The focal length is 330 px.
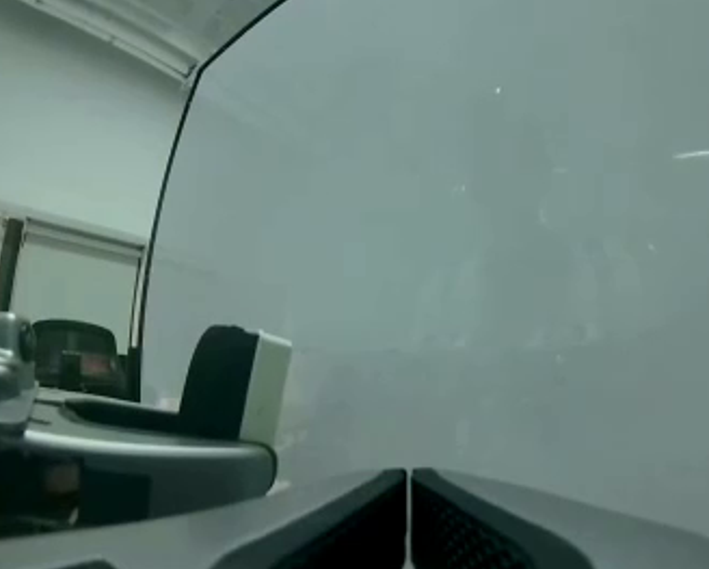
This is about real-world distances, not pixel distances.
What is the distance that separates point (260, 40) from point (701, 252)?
586 millimetres

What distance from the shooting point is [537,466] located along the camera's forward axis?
0.135 m

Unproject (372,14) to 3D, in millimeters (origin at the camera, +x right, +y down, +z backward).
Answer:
(11, -281, -289)

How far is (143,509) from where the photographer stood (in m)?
0.090

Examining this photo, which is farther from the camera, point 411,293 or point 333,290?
point 333,290

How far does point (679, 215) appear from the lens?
0.371 ft

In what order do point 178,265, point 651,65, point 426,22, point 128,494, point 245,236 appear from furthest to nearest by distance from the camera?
point 178,265 → point 245,236 → point 426,22 → point 651,65 → point 128,494

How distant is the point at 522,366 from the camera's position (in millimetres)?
151

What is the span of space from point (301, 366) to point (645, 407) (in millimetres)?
225

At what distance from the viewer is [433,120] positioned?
0.710ft

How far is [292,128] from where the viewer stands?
321mm

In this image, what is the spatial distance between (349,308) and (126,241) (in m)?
2.111

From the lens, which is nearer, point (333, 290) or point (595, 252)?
point (595, 252)

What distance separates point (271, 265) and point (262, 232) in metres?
0.040

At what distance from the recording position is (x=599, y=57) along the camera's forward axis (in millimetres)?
148

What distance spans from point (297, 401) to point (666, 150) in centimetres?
29.2

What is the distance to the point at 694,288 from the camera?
0.104 metres

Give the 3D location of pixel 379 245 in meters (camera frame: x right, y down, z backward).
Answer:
(0.017, -0.027, -0.224)

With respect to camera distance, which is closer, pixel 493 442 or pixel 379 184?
pixel 493 442

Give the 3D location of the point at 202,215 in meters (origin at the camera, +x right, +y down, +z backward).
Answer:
(-0.199, -0.090, -0.412)

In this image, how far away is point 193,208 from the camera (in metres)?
0.435

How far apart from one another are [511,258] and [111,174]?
2.348m

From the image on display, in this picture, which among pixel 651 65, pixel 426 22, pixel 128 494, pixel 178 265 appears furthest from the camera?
pixel 178 265
